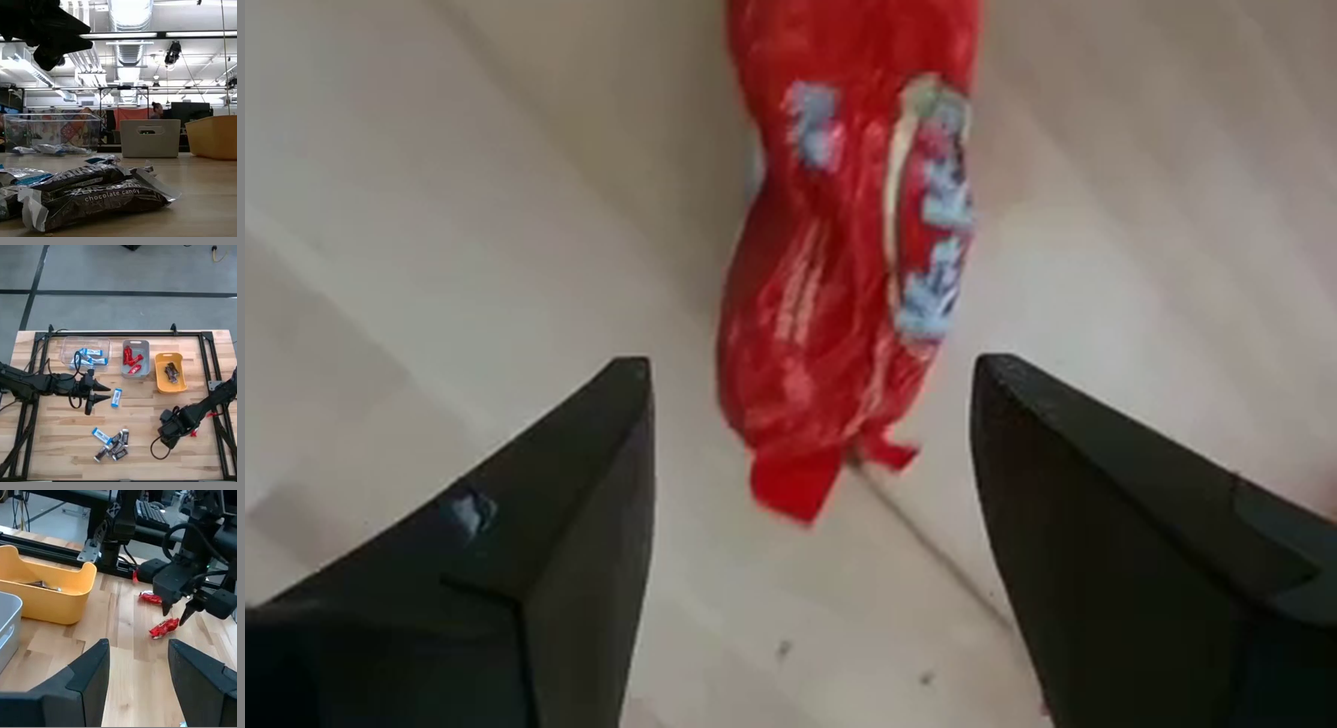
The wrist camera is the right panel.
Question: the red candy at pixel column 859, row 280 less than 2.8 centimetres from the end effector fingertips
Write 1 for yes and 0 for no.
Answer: 1

